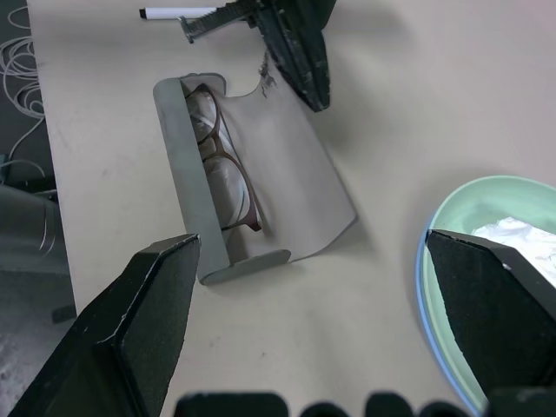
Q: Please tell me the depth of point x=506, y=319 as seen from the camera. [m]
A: Approximately 0.070 m
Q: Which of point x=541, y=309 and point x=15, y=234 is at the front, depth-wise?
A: Point x=541, y=309
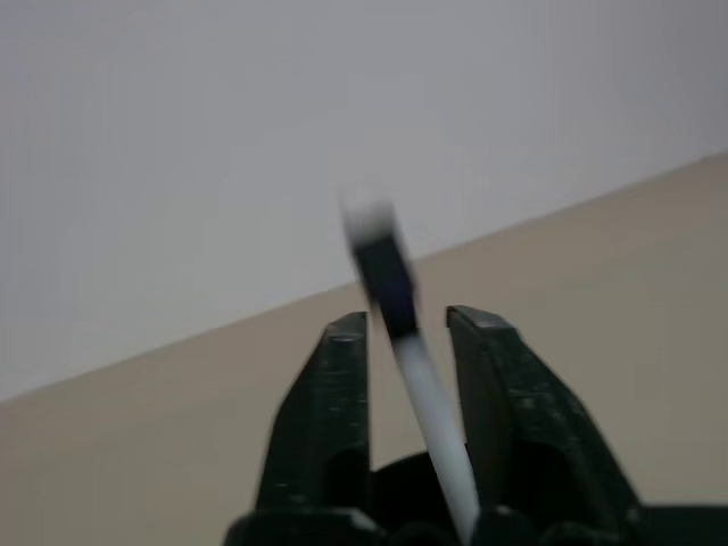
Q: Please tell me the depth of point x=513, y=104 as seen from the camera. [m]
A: Approximately 0.591 m
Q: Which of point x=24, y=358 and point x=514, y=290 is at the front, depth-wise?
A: Point x=514, y=290
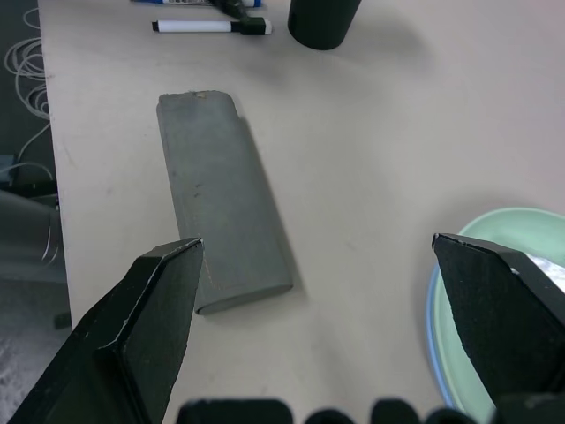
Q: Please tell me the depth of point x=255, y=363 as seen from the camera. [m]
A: Approximately 0.207 m
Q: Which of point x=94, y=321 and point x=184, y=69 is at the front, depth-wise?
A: Point x=94, y=321
